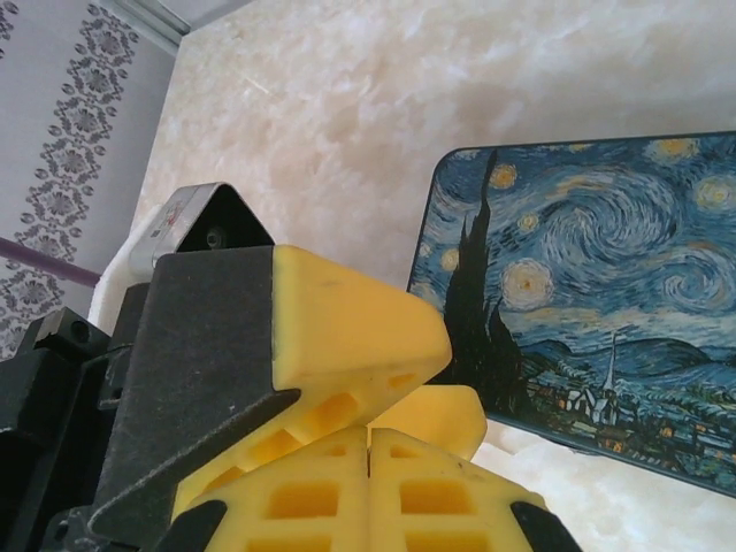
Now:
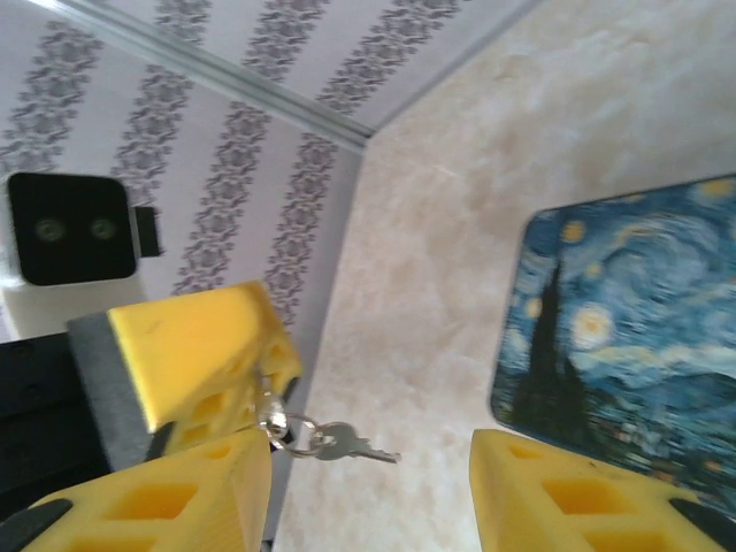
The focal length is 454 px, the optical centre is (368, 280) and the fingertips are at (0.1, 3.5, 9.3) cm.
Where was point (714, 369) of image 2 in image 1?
[668, 334]
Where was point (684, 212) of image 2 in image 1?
[638, 168]
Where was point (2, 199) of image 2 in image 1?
out of view
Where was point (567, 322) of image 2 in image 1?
[495, 278]
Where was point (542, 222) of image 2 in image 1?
[459, 162]
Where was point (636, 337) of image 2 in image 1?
[581, 298]
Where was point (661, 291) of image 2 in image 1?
[611, 251]
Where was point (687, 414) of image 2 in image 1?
[638, 380]
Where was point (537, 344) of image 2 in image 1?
[454, 301]
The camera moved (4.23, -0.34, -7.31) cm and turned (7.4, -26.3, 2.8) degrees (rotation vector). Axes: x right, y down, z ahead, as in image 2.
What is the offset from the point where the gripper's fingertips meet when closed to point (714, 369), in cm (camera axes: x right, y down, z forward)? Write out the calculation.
Same point in image 1: (668, 334)
Lens distortion: small
Without the rotation = (668, 334) rotated by (-7.4, 26.3, -2.8) degrees = (1177, 421)
Disparity in x = 1177 − 714 = 463 px
Pixels from centre = 1177 − 368 = 809 px
Depth = (focal length × move right − pixels from centre × move ahead) ÷ disparity = (454 × 4.23 − 809 × (-7.31)) ÷ 463 = (1920.42 − (-5913.79)) ÷ 463 = 7834.21 ÷ 463 = 16.9 cm
Right of the camera ≈ 13.1 cm
Down from the camera ≈ 3.4 cm
Offset = (right, down, depth) − fingertips = (13.1, 3.4, 16.9) − (0.1, 3.5, 9.3) = (13.0, -0.1, 7.6) cm
Would the fingertips close on that exact spot? no
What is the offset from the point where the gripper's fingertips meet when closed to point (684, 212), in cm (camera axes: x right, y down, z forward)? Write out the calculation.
Same point in image 1: (638, 168)
Lens distortion: small
Without the rotation = (638, 168) rotated by (-7.4, 26.3, -2.8) degrees = (1036, 159)
Disparity in x = 1036 − 684 = 352 px
Pixels from centre = 1036 − 368 = 668 px
Depth = (focal length × move right − pixels from centre × move ahead) ÷ disparity = (454 × 4.23 − 668 × (-7.31)) ÷ 352 = (1920.42 − (-4883.08)) ÷ 352 = 6803.5 ÷ 352 = 19.3 cm
Right of the camera ≈ 13.7 cm
Down from the camera ≈ -3.0 cm
Offset = (right, down, depth) − fingertips = (13.7, -3.0, 19.3) − (0.1, 3.5, 9.3) = (13.6, -6.5, 10.0) cm
Would the fingertips close on that exact spot? no
